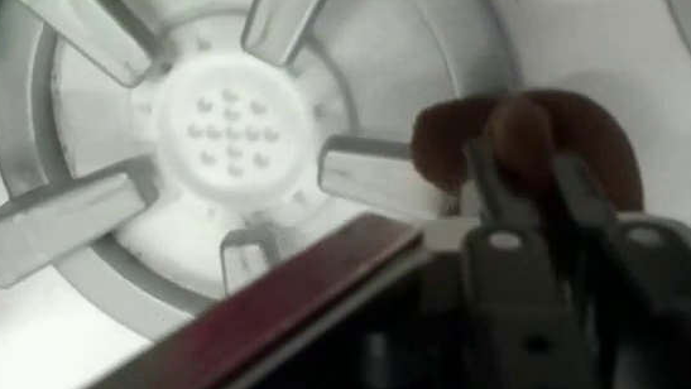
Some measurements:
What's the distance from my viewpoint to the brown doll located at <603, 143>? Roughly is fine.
~17 cm
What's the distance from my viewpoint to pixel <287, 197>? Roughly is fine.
~22 cm
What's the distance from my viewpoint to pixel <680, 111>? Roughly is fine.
~21 cm
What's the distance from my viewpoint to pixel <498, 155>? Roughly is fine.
~16 cm
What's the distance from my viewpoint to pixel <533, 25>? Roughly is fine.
~21 cm
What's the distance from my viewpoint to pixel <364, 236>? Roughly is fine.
~13 cm
